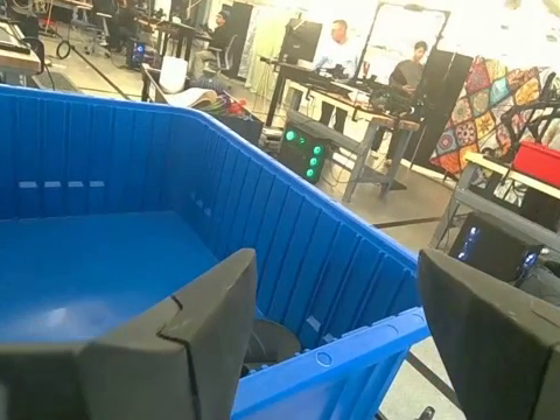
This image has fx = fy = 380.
Q: Say the depth of point [548, 309]. Answer in meters.
A: about 0.07 m
Q: Estimate how far from the lens point [497, 89] is. Answer in meters.
A: about 4.99 m
Q: Judge whether point [398, 209] lies more than 5.1 m away from the camera.
A: no
